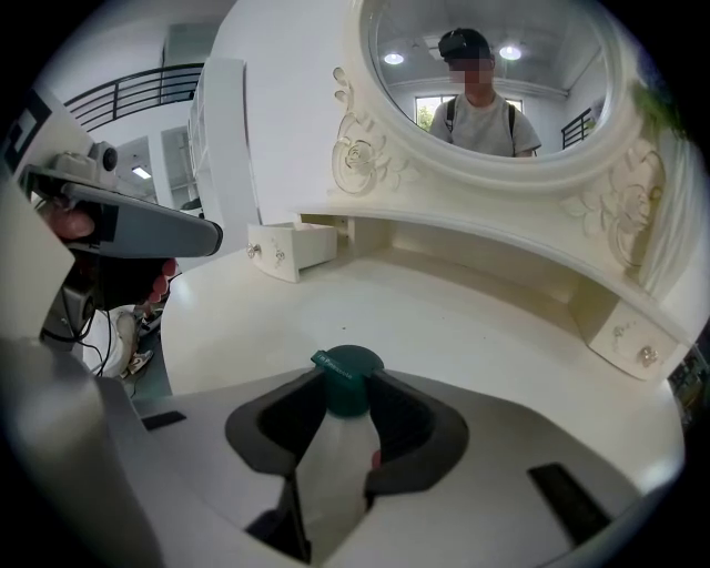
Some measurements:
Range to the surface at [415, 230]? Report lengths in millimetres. 306 mm
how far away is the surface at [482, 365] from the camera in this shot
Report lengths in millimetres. 114 mm
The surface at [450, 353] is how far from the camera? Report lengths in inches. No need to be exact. 5 in
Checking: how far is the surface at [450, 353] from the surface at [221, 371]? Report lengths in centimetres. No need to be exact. 20 cm
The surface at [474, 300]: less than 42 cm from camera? yes
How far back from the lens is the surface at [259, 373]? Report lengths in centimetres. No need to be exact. 12 cm
